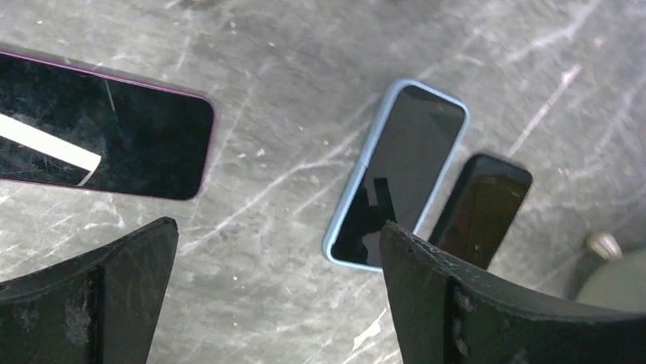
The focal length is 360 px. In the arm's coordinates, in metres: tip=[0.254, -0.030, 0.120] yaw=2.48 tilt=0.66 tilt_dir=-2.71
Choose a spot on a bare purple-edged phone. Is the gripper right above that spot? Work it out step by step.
Bare purple-edged phone: pixel (72, 131)
Spot straight below the gripper: (230, 161)
Gap right in the image ≈ -0.092 m
Gap up in the image ≈ 0.026 m
Image right, in the arm's axes = (cos(yaw), sin(yaw)) = (cos(2.48), sin(2.48)) = (-0.789, 0.614)
Image up, in the arm's axes = (-sin(yaw), cos(yaw)) = (-0.614, -0.789)
Move = gap right × image right + gap up × image up = -0.092 × (-0.789, 0.614) + 0.026 × (-0.614, -0.789) = (0.057, -0.077) m
Goal = tip + move = (0.254, -0.030) + (0.057, -0.077) = (0.311, -0.107) m
Distance to move = √(0.057² + (-0.077)²) = 0.096 m
Lined up (within 0.02 m)? 0.096 ≥ 0.02, so no
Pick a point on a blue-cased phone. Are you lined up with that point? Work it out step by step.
Blue-cased phone: pixel (397, 185)
Spot straight below the gripper: (230, 161)
Gap right in the image ≈ 0.126 m
Gap up in the image ≈ -0.026 m
Image right, in the arm's axes = (cos(yaw), sin(yaw)) = (cos(2.48), sin(2.48)) = (-0.789, 0.614)
Image up, in the arm's axes = (-sin(yaw), cos(yaw)) = (-0.614, -0.789)
Move = gap right × image right + gap up × image up = 0.126 × (-0.789, 0.614) + (-0.026) × (-0.614, -0.789) = (-0.083, 0.098) m
Goal = tip + move = (0.254, -0.030) + (-0.083, 0.098) = (0.171, 0.068) m
Distance to move = √((-0.083)² + 0.098²) = 0.128 m
Lined up (within 0.02 m)? 0.128 ≥ 0.02, so no
